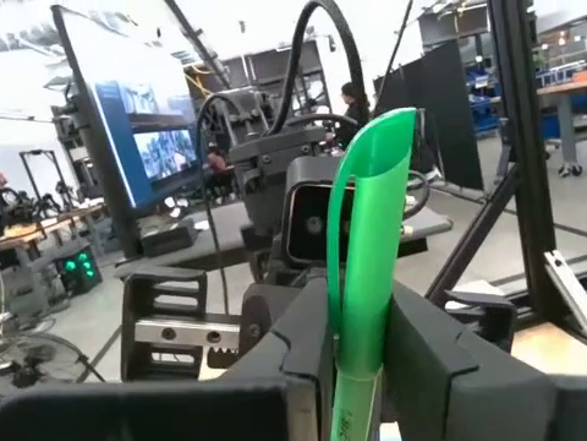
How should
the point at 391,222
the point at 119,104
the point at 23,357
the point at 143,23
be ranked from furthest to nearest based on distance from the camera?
the point at 143,23, the point at 23,357, the point at 119,104, the point at 391,222

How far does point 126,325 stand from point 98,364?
2991 millimetres

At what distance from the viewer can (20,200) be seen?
458.5 centimetres

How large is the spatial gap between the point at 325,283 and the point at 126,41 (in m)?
1.15

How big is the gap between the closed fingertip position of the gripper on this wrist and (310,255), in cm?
9.5

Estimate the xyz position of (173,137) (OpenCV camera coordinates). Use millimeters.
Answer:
(-345, -238, 1162)

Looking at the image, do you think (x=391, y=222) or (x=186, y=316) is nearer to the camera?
(x=391, y=222)

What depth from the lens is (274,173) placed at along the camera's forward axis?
25.4 centimetres

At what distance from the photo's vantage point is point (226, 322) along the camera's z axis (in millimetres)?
190

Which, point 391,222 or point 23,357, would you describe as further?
point 23,357

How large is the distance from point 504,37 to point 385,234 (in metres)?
0.51

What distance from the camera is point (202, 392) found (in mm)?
35

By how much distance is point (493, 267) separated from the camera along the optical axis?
8.315ft

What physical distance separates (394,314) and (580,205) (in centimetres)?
382.3

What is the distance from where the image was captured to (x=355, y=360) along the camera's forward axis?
91mm

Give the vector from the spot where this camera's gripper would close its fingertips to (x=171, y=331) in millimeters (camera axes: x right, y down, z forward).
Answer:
(-72, 31, 77)

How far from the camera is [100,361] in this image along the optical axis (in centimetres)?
277.3

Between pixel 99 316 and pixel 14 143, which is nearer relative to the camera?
pixel 99 316

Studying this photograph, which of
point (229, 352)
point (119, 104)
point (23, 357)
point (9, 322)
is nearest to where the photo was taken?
point (229, 352)

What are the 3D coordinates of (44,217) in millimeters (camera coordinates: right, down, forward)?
(-2918, -35, 4777)

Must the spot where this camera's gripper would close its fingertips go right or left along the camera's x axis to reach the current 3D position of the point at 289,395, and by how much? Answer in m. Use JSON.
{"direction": "left", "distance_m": 0.016}

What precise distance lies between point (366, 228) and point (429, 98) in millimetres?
3964

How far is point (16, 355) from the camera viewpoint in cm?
218.9

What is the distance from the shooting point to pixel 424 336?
7.0cm

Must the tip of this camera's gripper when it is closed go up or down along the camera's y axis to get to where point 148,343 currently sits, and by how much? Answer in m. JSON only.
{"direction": "down", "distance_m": 0.038}

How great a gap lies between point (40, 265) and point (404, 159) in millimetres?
5048

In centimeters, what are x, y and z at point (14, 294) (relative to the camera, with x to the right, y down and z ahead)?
(-286.4, 76.1, 417.5)
